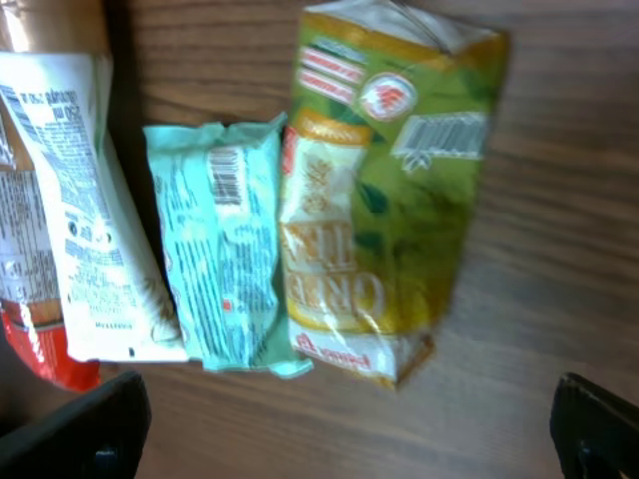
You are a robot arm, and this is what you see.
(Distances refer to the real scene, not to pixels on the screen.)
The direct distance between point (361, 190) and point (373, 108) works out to 3 cm.
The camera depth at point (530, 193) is 16 cm.
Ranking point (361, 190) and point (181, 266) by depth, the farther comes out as point (181, 266).
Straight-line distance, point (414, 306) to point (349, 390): 10 cm.
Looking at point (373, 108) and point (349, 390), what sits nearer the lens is point (373, 108).
